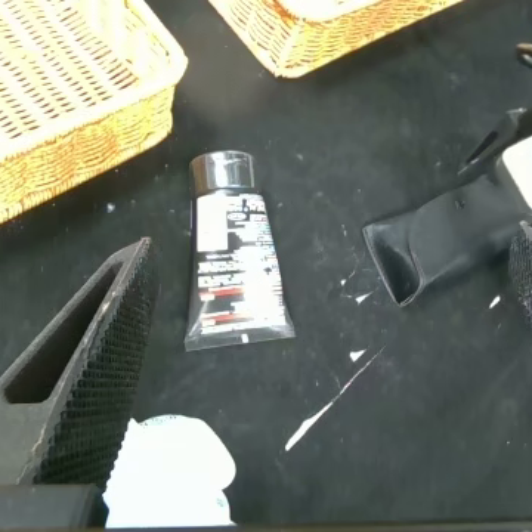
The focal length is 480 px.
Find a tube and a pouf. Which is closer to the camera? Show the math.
Tube: pixel (234, 274), depth ≈ 31.6 cm
Pouf: pixel (164, 466), depth ≈ 21.0 cm
Depths: 21.0 < 31.6
Closer to the camera: pouf
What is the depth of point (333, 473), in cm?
30.6
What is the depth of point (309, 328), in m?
0.342
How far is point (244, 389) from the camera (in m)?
0.309
